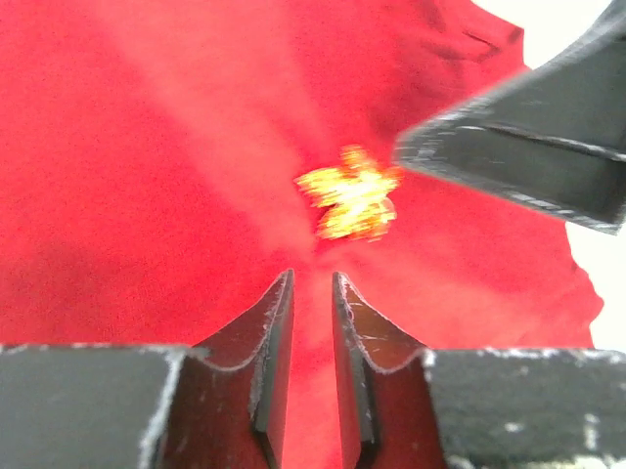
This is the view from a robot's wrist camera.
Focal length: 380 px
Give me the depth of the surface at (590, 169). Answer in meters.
0.135 m
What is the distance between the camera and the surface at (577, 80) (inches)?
5.2 in
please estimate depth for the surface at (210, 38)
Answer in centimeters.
17.8 cm
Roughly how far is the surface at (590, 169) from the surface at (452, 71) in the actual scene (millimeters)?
125 mm
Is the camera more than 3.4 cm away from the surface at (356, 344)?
Yes
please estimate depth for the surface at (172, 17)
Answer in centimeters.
17.2 cm
